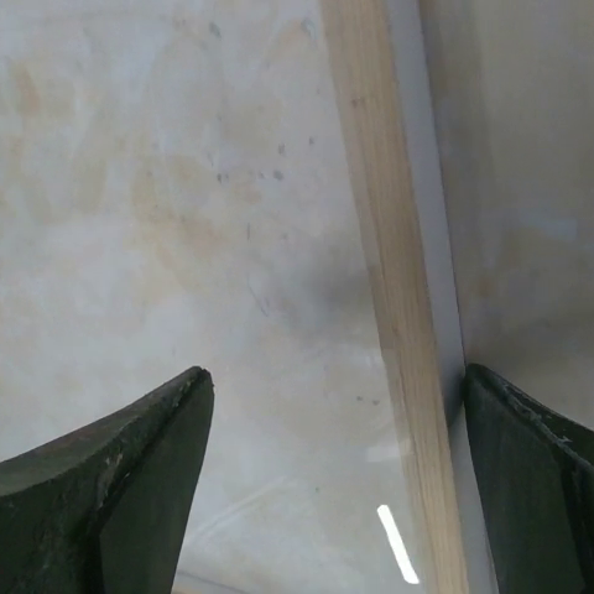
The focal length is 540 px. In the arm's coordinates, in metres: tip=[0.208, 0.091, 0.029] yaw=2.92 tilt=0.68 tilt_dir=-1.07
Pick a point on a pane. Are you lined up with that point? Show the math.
Pane: pixel (86, 155)
Going straight down, the gripper lands at: (364, 349)
Offset right in the picture: about -0.106 m
Offset up in the picture: about 0.053 m
Picture right, in the arm's axes = (cos(yaw), sin(yaw)) = (cos(2.92), sin(2.92)) = (-0.976, 0.220)
Picture up, in the arm's axes = (-sin(yaw), cos(yaw)) = (-0.220, -0.976)
Move = offset right * picture right + offset up * picture up = -0.106 * (-0.976, 0.220) + 0.053 * (-0.220, -0.976) = (0.092, -0.075) m
Target = tip + move = (0.208, 0.091) + (0.092, -0.075) = (0.300, 0.016) m
Distance to move = sqrt(0.092^2 + (-0.075)^2) = 0.119 m
Lined up (within 0.02 m)? 0.119 >= 0.02, so no
